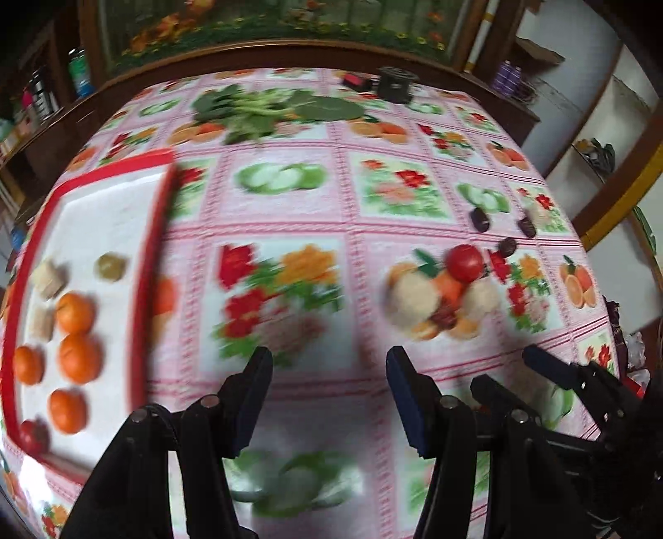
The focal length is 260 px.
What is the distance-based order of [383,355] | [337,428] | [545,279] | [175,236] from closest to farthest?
[337,428]
[383,355]
[175,236]
[545,279]

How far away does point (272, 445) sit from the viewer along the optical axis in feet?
0.418

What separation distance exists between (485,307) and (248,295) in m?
0.172

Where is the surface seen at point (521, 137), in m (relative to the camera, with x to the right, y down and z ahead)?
(1.185, -0.907, 1.017)

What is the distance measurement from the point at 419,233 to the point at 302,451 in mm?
193

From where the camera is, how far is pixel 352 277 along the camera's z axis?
18.4 centimetres

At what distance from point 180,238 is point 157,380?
11.3 cm

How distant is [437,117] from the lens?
0.348 meters

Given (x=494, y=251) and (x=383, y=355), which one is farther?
(x=494, y=251)

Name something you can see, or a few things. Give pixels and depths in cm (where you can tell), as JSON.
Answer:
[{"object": "small black box", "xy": [396, 85], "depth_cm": 32.4}, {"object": "green fruit", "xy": [110, 268], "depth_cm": 14.3}, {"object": "red tomato", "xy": [464, 263], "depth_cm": 17.8}, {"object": "red-rimmed white tray", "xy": [156, 232], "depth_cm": 16.2}, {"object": "small red fruit", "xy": [33, 435]}]

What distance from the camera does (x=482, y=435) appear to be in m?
0.058

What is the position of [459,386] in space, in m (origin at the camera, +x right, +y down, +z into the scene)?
(0.095, 0.073, 0.156)

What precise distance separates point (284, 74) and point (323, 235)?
1.355 feet

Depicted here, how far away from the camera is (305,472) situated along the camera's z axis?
0.400 ft

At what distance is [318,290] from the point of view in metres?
0.176

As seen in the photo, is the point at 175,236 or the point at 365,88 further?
the point at 365,88

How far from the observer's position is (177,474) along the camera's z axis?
0.349 ft

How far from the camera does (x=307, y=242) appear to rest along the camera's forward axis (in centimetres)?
19.2
